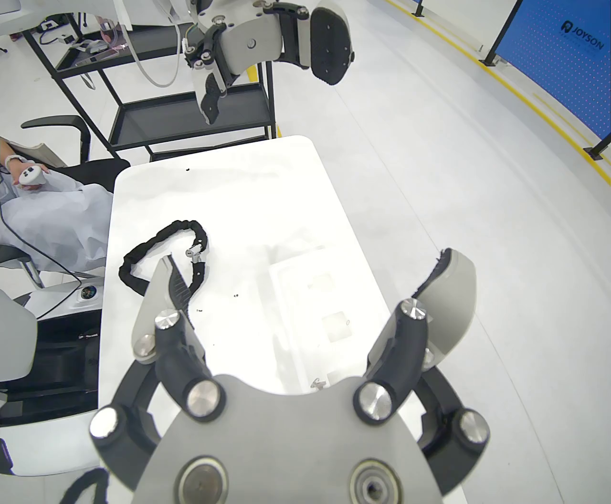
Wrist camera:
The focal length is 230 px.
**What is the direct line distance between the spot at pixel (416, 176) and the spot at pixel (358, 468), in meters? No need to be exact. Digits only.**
1.64

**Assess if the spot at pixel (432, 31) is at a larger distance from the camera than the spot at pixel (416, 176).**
yes

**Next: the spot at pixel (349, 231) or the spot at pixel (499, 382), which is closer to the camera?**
spot at pixel (349, 231)

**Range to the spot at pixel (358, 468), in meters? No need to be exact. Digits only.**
0.05

